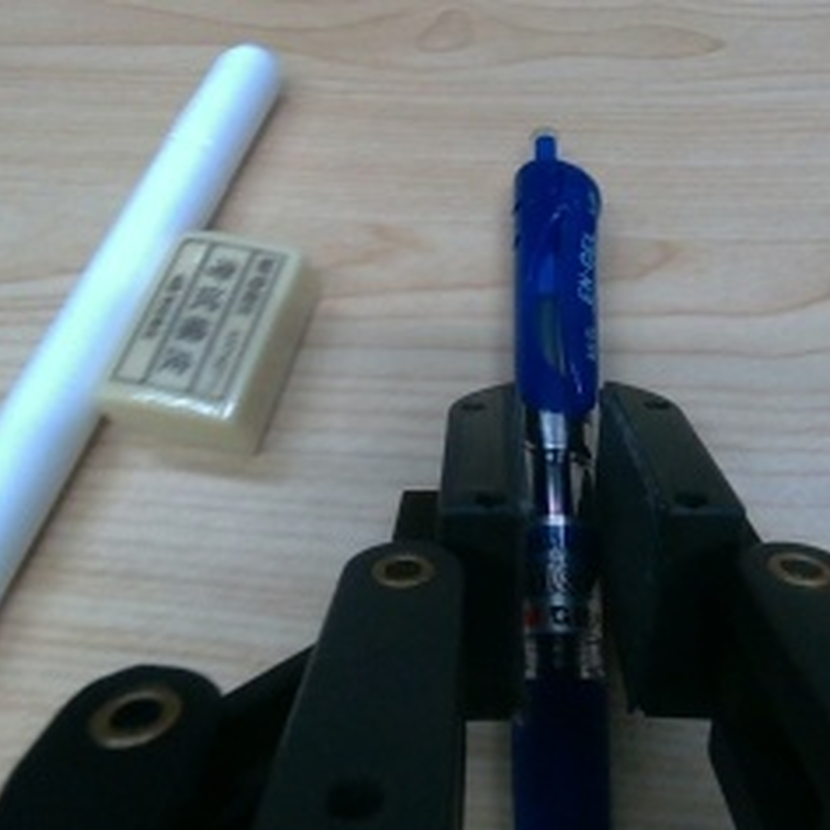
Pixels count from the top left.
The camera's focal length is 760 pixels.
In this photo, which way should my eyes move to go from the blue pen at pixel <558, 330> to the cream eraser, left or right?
Left

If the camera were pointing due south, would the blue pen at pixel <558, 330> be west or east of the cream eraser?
West

